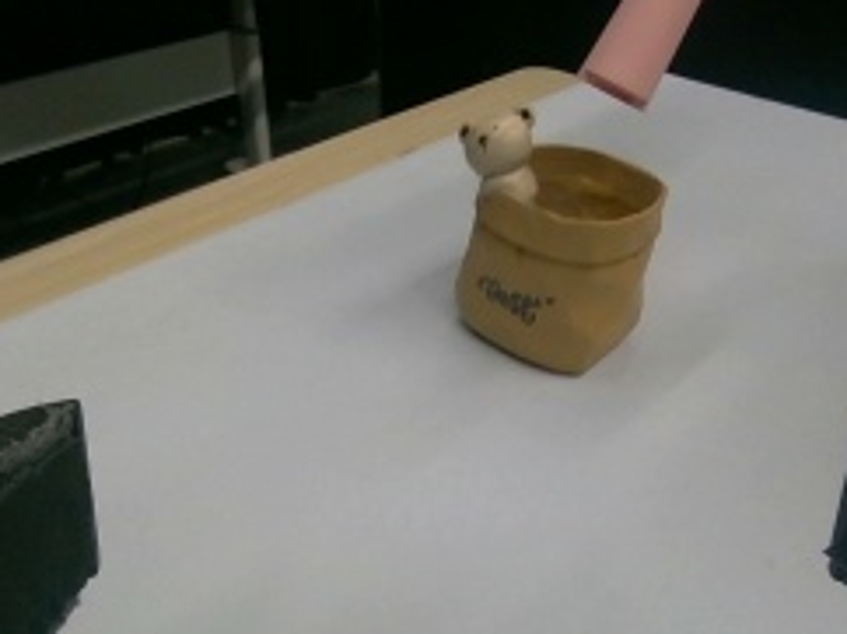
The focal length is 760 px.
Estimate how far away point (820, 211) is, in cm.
47.3
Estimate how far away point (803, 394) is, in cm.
33.7
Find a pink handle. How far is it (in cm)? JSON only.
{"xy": [638, 40], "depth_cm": 28.4}
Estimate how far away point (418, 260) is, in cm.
42.3
